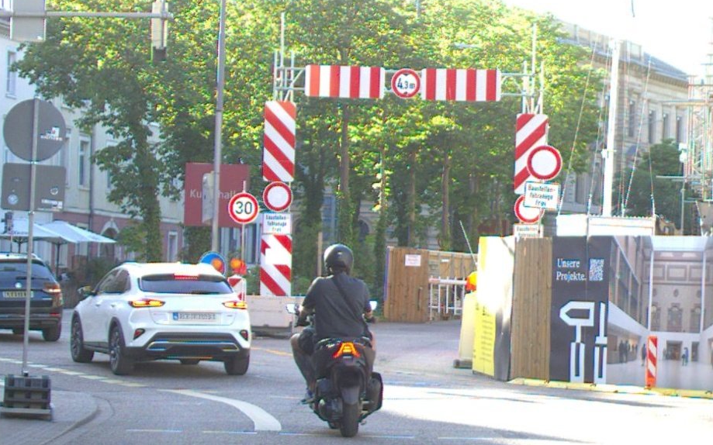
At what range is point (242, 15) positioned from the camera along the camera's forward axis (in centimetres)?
7489

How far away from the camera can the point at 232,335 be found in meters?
35.1

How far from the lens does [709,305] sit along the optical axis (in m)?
33.7

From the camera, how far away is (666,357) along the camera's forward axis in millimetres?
33578

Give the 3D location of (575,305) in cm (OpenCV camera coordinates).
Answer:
(295, 111, 3583)

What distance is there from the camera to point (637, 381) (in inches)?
1360

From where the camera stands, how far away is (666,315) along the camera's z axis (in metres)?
34.3

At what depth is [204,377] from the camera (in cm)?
3639

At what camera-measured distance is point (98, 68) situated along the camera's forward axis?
6813 centimetres

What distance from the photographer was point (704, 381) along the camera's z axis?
3367 centimetres
